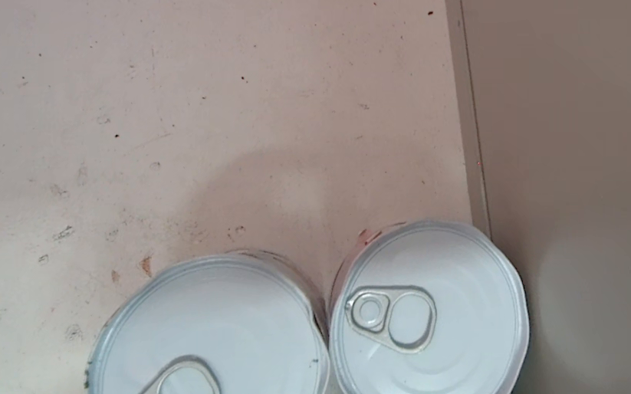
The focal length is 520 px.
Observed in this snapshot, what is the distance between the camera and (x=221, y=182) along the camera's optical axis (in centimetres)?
25.9

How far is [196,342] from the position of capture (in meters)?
0.195

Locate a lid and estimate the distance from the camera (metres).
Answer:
(208, 375), 0.192 metres

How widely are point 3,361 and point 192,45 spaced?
5.60 inches

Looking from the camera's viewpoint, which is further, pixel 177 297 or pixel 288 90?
pixel 288 90

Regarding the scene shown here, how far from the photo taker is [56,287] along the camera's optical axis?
0.258 m

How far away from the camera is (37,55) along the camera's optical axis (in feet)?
0.872

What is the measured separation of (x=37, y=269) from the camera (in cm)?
25.9

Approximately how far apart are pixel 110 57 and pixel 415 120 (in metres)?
0.143

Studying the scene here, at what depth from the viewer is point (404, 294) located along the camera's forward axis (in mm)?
193

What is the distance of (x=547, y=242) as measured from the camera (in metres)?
0.175

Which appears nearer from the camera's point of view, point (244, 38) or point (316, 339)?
point (316, 339)

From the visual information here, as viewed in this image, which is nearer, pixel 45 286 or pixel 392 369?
pixel 392 369

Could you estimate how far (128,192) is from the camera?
10.25 inches

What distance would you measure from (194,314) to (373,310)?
2.34 inches

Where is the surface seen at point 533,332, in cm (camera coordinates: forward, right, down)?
(19.7, 8.7, 5.1)

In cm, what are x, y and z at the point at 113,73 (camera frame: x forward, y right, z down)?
(26.5, -8.6, -5.4)

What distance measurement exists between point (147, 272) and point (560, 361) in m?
0.178
